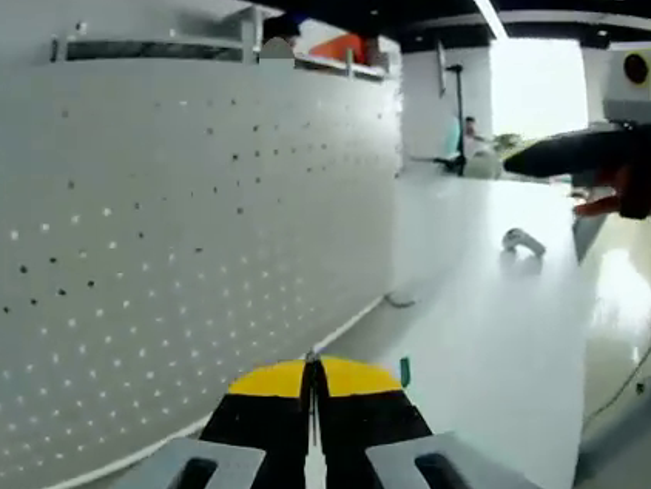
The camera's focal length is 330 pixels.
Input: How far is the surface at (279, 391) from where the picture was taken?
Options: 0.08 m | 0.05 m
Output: 0.08 m
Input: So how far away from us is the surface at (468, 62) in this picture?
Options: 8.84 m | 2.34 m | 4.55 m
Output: 4.55 m
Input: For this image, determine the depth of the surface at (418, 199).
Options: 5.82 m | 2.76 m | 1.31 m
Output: 1.31 m
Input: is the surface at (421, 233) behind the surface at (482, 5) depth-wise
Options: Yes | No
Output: No
